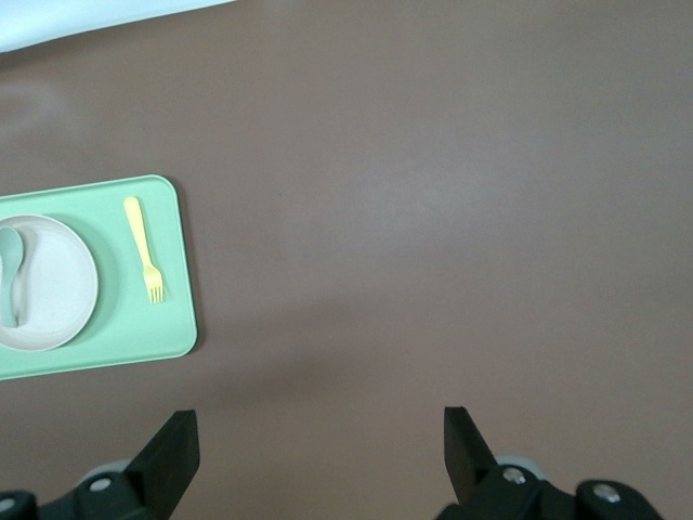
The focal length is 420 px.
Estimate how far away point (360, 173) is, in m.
0.596
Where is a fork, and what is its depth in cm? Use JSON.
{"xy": [153, 275], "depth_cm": 60.8}
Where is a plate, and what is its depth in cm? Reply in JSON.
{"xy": [56, 282], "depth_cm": 60.9}
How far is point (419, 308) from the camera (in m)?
0.600
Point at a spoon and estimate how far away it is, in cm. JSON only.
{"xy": [11, 241], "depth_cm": 59.2}
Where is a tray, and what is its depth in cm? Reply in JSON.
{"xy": [128, 329], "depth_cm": 61.2}
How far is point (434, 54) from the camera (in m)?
0.586
